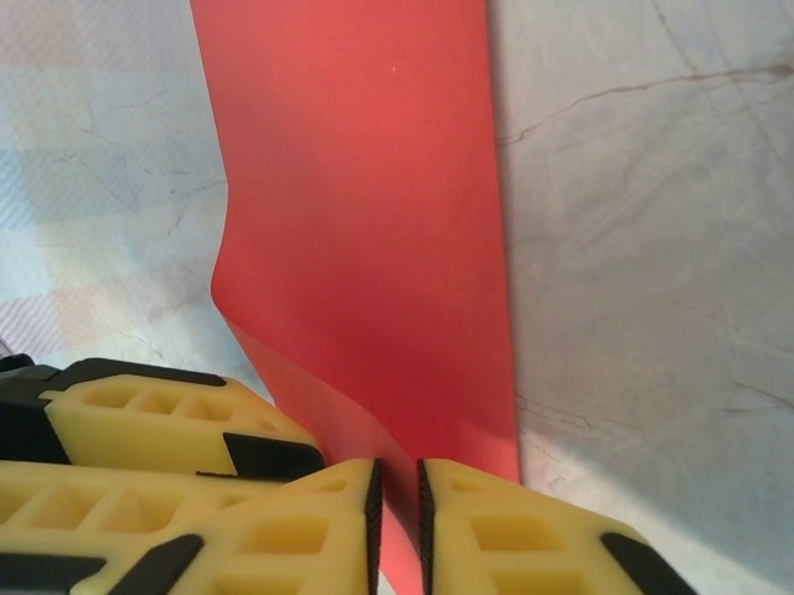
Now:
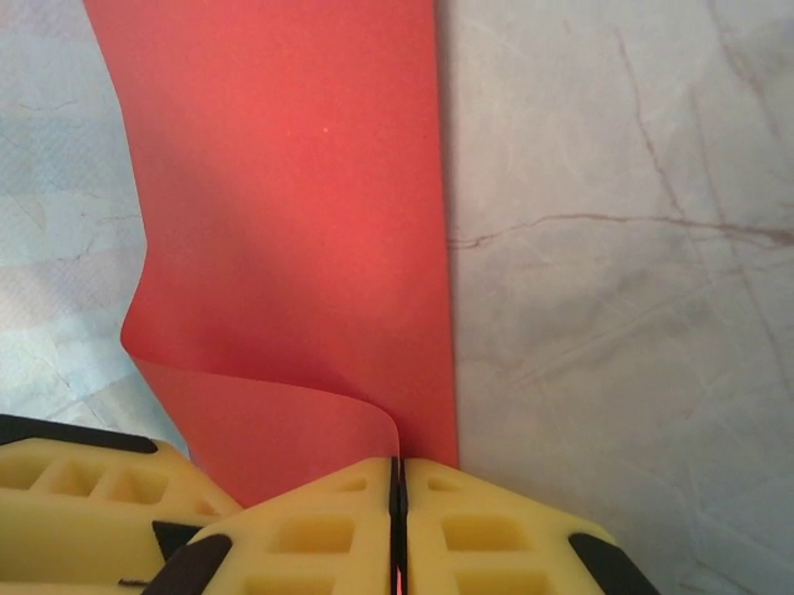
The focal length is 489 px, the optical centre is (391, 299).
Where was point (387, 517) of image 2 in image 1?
on the gripper
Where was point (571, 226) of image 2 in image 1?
[601, 103]
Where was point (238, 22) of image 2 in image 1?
out of view
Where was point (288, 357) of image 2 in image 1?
[362, 276]
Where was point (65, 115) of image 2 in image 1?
[155, 106]
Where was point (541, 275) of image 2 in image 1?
[579, 152]
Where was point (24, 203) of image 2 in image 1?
[119, 194]
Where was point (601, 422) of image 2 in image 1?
[641, 273]
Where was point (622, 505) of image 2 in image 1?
[666, 346]
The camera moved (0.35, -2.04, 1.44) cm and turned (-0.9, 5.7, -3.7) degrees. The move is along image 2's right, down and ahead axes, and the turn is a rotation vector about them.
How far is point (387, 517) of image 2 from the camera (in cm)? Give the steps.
Same point in image 1: it moves with the camera, so can't triangulate
Depth by eye: about 6.7 cm
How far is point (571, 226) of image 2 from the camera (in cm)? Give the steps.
Same point in image 1: (601, 103)
Lens distortion: small
Without the rotation = (601, 103) rotated by (0.9, -5.7, 3.7) degrees = (559, 114)
Parallax in y = 114 - 226 = -112 px
Pixels from centre = 114 - 299 = -185 px
Depth = (focal length * move down - pixels from centre * move ahead) / parallax = (489 * (-2.04) - (-185) * 1.44) / (-112) = (-997.56 - (-266.4)) / (-112) = -731.16 / (-112) = 6.5 cm
